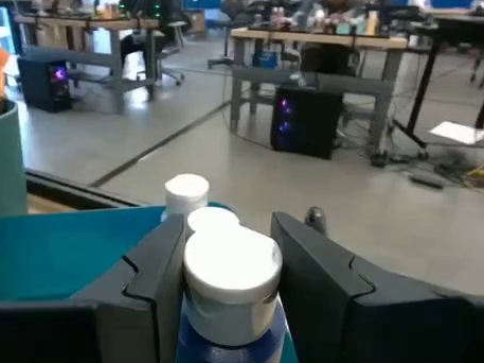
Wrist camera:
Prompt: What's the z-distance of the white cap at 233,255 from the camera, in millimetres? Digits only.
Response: 89

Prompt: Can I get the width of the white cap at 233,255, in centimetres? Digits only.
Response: 2.5

